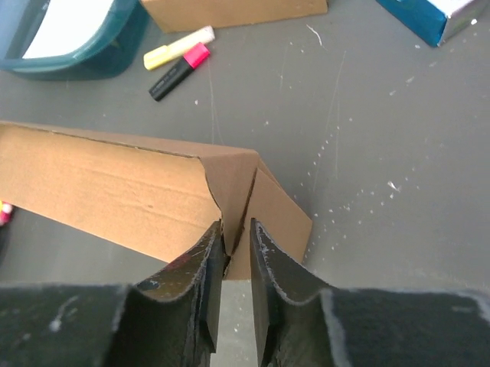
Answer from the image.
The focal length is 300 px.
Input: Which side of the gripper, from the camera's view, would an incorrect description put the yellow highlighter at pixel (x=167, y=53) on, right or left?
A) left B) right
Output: B) right
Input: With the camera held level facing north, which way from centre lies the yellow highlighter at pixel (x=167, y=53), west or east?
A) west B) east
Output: A) west
